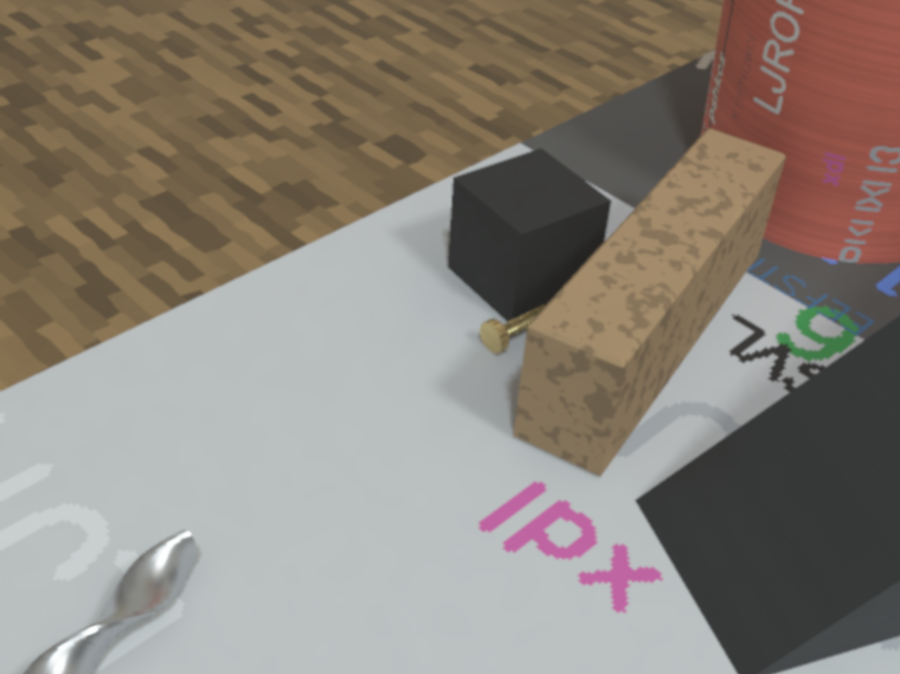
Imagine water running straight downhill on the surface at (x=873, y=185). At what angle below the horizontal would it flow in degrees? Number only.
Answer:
87
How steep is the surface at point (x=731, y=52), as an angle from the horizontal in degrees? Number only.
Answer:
87
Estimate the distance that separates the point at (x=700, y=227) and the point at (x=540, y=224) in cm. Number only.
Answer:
3.2
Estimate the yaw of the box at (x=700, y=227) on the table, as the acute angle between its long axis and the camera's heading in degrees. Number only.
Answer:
29
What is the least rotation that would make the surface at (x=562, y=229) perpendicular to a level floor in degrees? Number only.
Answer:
1
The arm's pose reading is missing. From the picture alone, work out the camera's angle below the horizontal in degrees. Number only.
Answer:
41
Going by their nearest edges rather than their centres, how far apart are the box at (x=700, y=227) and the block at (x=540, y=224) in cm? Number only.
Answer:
0.7
